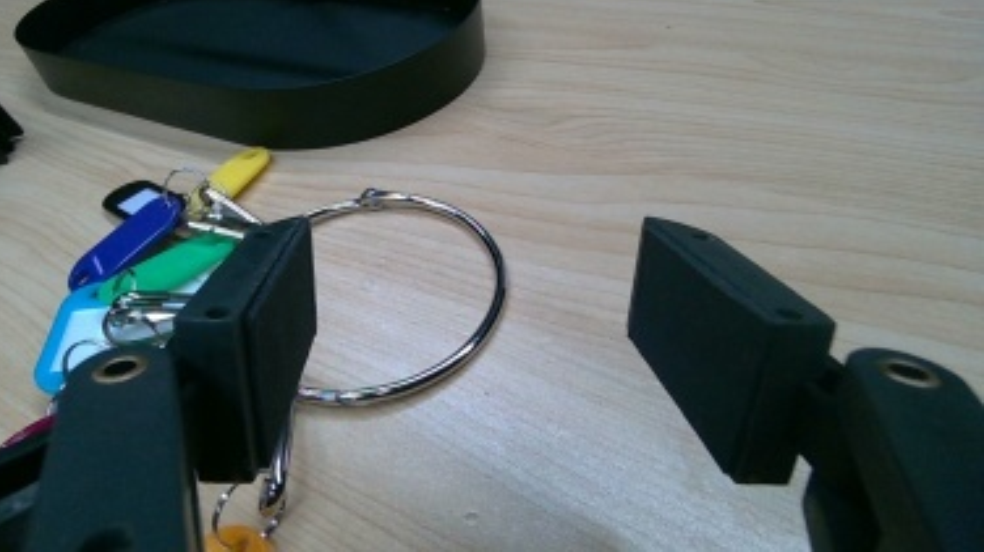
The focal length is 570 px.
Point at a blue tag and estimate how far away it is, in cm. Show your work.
Pixel: (145, 228)
Edge pixels: (71, 288), (179, 201)
Size in pixels = sqrt((179 - 71)**2 + (288 - 201)**2) = 139 px
Actual size ~ 4.8 cm
Depth = focal length * actual size / size in pixels = 570 * 4.8 / 139 = 19.7 cm
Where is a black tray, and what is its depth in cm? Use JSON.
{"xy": [268, 48], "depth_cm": 32.7}
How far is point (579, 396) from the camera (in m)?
0.146
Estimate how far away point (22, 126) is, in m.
0.298
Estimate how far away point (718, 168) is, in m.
0.202
